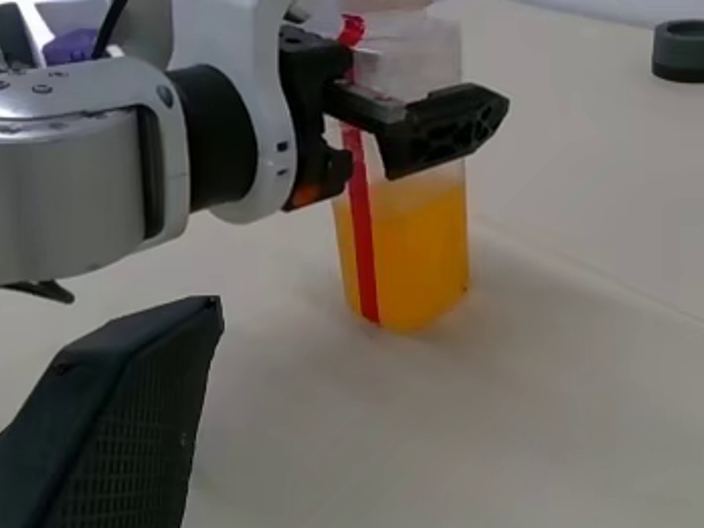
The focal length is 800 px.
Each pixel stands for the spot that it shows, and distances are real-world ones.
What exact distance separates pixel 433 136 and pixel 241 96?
0.08 meters

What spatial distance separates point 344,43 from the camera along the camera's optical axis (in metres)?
0.29

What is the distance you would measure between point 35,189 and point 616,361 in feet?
0.76

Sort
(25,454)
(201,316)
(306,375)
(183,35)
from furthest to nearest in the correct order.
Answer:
(306,375) > (183,35) > (201,316) > (25,454)

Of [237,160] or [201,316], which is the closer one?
[201,316]

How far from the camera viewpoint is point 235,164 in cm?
26.5

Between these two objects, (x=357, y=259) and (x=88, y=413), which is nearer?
(x=88, y=413)

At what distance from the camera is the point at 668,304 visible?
355 millimetres

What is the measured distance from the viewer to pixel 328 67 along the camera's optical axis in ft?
0.94

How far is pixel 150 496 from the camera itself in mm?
78

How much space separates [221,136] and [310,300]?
0.488ft

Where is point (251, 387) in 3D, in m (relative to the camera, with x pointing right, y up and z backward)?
(-0.042, -0.052, -0.344)

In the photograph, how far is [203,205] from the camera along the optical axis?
272 mm

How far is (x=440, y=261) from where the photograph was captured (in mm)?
356

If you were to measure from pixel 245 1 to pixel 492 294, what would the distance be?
0.19 meters

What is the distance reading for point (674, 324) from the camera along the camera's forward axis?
1.122 ft

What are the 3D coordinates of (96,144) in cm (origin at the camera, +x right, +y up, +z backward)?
(-7.1, 3.3, -22.5)

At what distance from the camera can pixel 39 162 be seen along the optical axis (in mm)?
216

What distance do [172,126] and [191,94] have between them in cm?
2.0

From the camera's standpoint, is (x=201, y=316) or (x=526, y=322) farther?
(x=526, y=322)

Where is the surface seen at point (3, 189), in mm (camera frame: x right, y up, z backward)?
(-91, 20, -213)

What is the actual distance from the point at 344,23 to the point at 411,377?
0.15 meters

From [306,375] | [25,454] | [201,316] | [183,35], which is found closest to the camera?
[25,454]
